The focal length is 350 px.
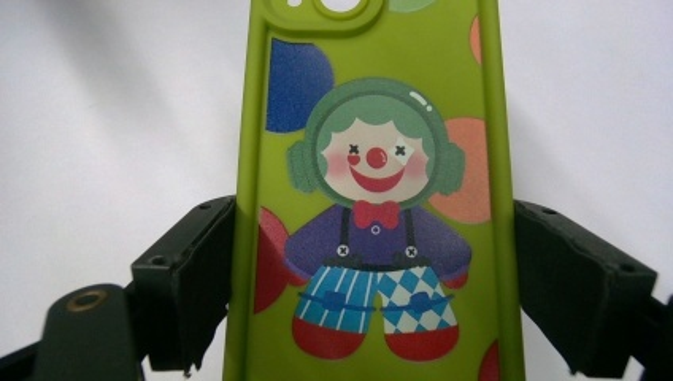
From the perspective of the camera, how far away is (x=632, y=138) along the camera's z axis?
17.9 centimetres

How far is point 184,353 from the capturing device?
62 millimetres

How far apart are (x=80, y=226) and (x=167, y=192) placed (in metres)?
0.046

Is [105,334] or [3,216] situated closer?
[105,334]

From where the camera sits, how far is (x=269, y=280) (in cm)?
7.9

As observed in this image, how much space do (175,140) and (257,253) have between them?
0.434 ft

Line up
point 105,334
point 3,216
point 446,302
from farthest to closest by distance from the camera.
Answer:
1. point 3,216
2. point 446,302
3. point 105,334

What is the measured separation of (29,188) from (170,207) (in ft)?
0.256

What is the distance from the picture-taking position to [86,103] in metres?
0.193

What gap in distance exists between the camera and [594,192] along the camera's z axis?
0.561 feet

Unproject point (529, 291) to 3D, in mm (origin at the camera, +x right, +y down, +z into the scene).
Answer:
(43, 23, 77)

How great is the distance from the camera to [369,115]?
85 mm

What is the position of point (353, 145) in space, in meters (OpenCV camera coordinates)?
(0.004, -0.011, 0.084)

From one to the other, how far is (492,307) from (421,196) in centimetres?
3.0

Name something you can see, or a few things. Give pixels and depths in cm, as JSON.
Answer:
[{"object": "lime-green phone case", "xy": [372, 159], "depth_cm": 8.3}]

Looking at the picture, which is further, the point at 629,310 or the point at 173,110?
the point at 173,110

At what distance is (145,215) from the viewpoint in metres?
0.174

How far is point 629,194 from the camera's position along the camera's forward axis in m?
0.170
